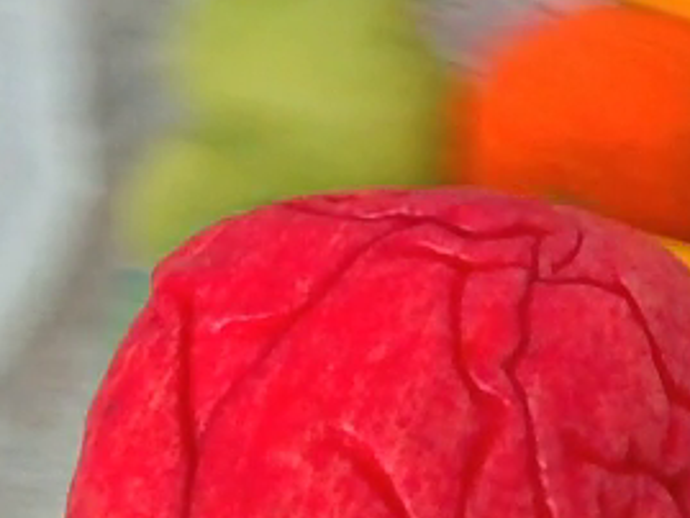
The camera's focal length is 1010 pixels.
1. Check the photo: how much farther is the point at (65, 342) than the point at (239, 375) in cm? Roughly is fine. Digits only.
20
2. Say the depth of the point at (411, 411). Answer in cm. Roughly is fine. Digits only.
7
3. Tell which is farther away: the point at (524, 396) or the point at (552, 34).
point at (552, 34)
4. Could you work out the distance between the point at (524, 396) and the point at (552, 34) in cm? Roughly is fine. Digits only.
14
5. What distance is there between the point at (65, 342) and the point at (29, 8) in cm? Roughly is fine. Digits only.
11
